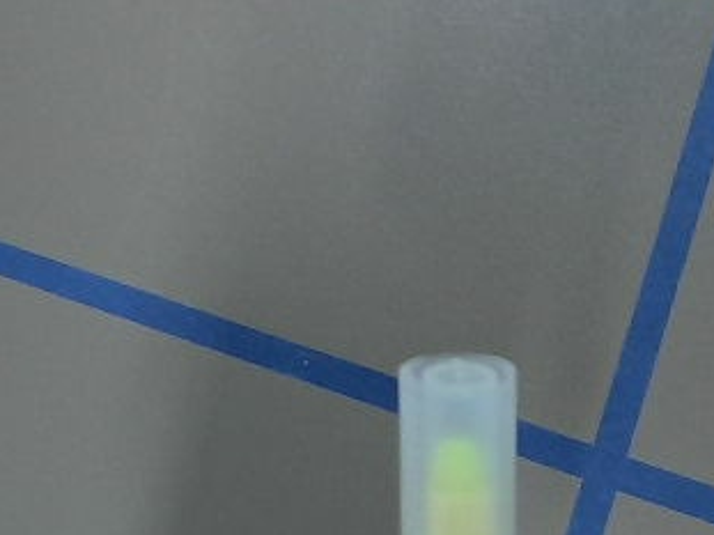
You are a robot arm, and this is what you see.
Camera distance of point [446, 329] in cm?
about 32.3 cm
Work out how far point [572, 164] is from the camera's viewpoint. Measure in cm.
about 31.9 cm
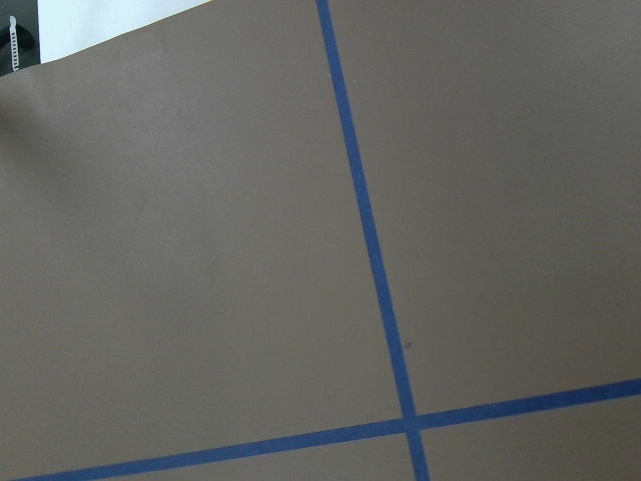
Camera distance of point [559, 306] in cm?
about 33.9 cm
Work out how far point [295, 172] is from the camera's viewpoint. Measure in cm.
about 39.9 cm
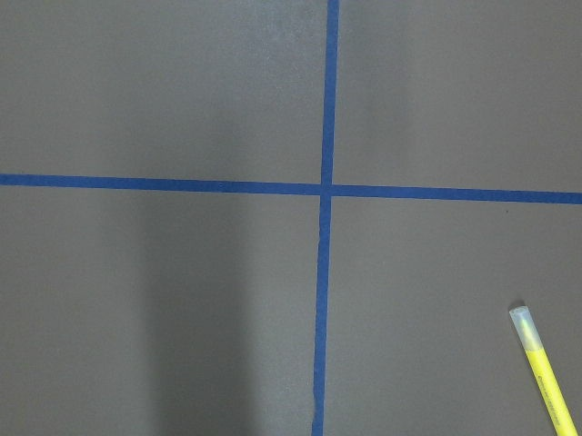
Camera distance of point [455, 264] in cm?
about 37.3 cm
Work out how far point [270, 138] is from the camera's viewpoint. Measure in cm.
about 37.2 cm
